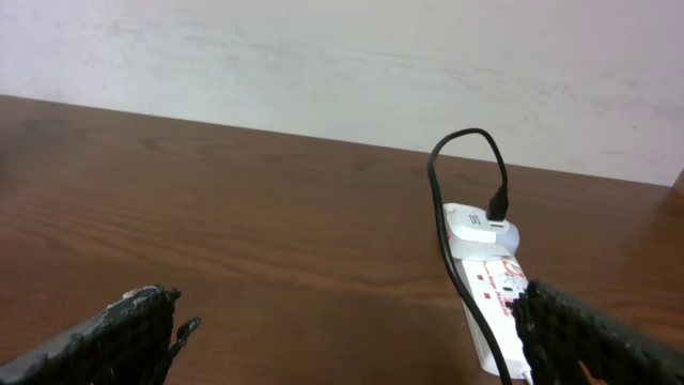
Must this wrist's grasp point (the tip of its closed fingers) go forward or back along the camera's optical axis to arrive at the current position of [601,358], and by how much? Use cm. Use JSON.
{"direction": "back", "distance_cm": 3.2}

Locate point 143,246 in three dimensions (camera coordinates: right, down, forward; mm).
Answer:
(-195, 55, 344)

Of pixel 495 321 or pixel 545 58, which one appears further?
pixel 545 58

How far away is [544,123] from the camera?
583 mm

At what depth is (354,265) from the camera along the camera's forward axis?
0.349m

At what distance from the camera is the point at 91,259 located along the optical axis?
12.77 inches

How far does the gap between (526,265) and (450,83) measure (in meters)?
0.314

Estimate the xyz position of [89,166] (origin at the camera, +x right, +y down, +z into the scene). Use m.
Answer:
(-0.340, -0.034, 0.468)

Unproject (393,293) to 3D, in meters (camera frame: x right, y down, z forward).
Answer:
(0.051, 0.095, 0.323)

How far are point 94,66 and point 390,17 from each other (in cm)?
50.5

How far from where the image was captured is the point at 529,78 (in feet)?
1.798

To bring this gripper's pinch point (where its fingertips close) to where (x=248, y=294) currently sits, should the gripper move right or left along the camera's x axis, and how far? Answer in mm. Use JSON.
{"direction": "left", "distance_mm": 80}

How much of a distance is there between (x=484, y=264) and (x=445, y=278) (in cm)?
4.0

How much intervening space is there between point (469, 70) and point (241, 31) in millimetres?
367

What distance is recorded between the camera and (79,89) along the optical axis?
0.614 metres

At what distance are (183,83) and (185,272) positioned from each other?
0.398m

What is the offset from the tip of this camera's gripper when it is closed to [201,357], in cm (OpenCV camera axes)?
(-10.0, 8.7, 15.7)

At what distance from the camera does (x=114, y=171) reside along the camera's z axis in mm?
460

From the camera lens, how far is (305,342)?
271 mm

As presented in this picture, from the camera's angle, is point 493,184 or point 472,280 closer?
point 472,280

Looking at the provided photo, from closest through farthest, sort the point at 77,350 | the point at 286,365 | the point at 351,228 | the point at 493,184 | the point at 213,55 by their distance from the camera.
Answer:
the point at 77,350
the point at 286,365
the point at 351,228
the point at 493,184
the point at 213,55

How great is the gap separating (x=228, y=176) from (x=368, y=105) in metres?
0.265

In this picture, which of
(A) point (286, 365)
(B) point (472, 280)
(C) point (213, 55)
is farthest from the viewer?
(C) point (213, 55)

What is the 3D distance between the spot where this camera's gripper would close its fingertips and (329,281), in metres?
0.238

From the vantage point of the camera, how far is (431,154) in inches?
22.86

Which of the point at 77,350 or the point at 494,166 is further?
the point at 494,166

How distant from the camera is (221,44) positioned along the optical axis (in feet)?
1.829
